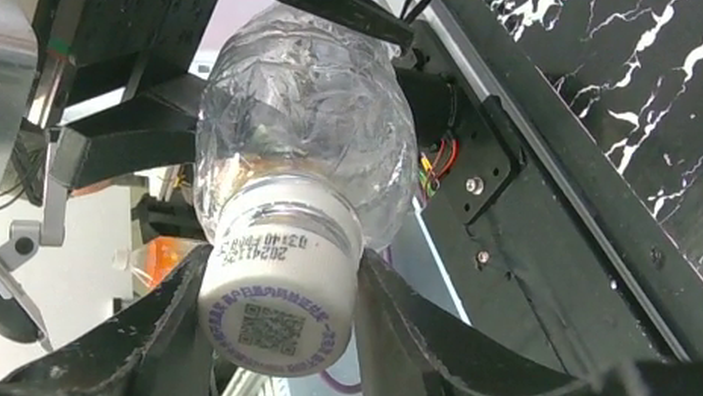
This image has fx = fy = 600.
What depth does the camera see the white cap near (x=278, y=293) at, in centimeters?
11.0
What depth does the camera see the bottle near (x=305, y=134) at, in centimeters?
15.7
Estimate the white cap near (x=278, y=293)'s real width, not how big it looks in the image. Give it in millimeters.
30
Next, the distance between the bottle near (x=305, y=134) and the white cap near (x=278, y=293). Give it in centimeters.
5.8
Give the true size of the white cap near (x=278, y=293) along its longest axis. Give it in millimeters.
44
